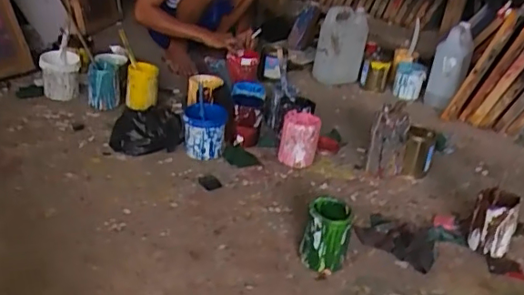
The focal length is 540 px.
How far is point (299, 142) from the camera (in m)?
1.509
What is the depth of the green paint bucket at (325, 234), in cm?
116.7
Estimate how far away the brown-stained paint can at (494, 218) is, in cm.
124.2
